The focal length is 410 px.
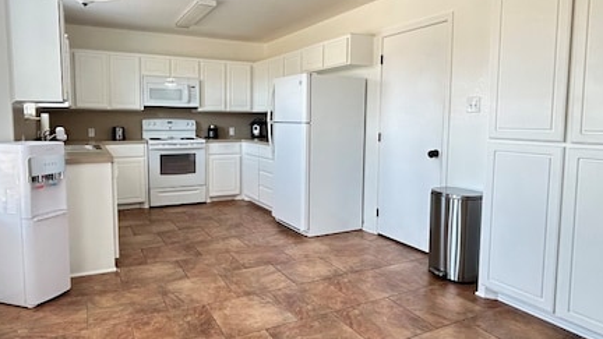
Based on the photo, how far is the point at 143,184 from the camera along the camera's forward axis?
18.5ft

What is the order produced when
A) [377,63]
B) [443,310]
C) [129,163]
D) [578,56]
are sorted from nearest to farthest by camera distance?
[578,56] → [443,310] → [377,63] → [129,163]

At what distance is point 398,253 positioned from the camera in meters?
3.89

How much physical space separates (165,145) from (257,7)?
2.33 m

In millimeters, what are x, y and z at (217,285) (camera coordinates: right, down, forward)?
(-643, 876, 3114)

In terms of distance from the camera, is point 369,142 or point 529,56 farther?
point 369,142

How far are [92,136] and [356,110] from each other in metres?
3.94

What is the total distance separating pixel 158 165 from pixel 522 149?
4578 mm

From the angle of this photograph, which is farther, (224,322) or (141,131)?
(141,131)

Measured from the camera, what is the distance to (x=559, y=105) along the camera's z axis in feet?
7.88

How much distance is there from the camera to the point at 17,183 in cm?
259

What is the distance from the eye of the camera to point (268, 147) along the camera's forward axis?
5472 mm

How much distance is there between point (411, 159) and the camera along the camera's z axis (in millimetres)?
3984

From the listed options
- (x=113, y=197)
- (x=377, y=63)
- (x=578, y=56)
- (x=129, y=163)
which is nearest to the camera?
(x=578, y=56)

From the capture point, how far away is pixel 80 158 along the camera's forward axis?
3249 millimetres

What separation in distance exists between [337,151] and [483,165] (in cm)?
163

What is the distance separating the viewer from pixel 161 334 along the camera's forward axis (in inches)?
94.7

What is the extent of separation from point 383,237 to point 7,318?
10.7 feet

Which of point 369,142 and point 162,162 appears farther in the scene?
point 162,162

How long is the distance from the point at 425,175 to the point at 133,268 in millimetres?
2719

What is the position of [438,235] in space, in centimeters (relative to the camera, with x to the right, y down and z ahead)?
(110, 52, 328)

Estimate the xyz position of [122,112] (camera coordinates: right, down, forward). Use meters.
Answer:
(-2.70, -0.87, 6.05)

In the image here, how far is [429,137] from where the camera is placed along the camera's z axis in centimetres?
376
